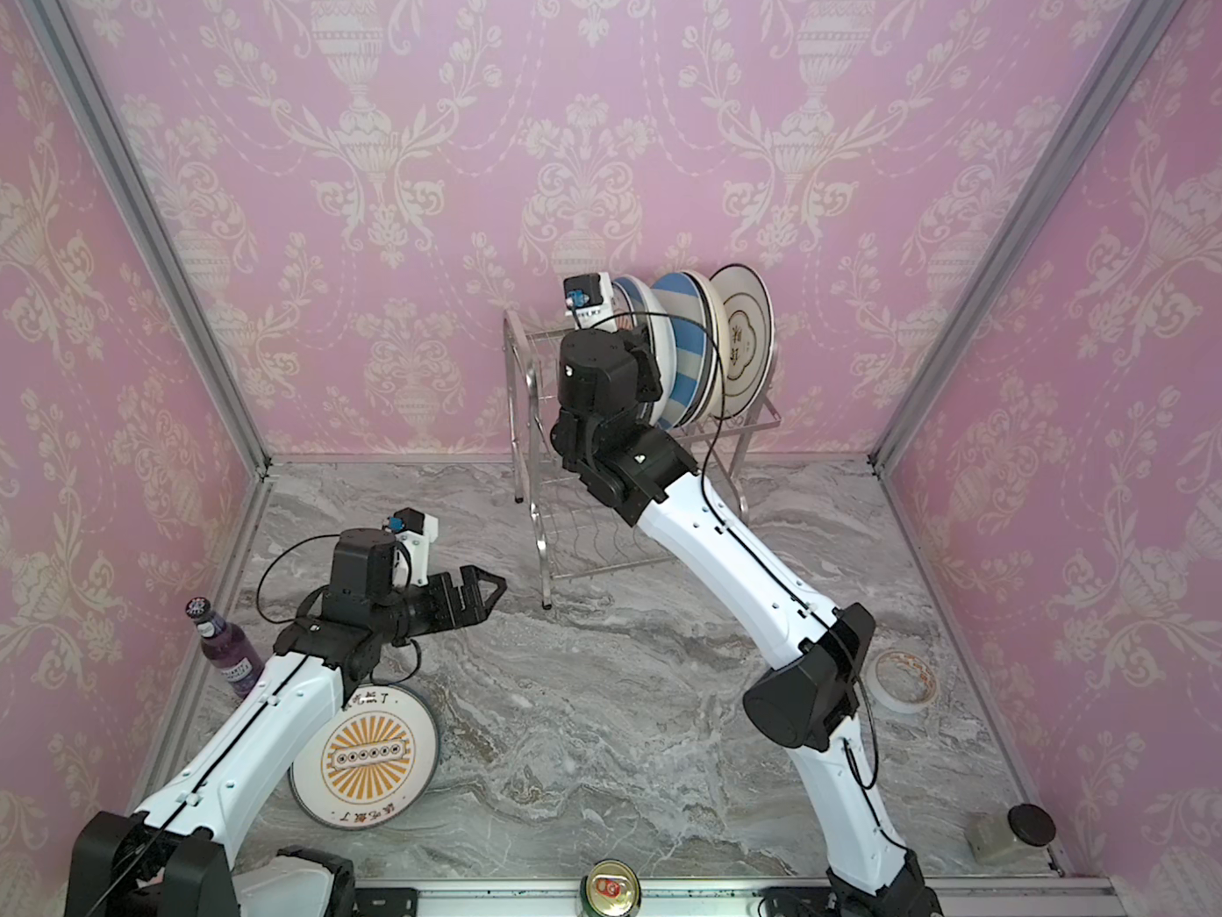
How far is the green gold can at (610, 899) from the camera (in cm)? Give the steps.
Real span ≈ 6.7 cm
Endpoints: (578, 899), (643, 899)
Span in the image = 643 − 578 = 65 px
Focal length ≈ 650 px
Depth = focal length × real span / span in the image = 650 × 6.7 / 65 = 67.0 cm
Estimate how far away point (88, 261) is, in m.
0.816
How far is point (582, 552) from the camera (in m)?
1.102
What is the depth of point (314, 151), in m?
0.849
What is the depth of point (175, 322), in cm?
100.3
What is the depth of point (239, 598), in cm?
105.7
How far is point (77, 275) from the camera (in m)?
0.793
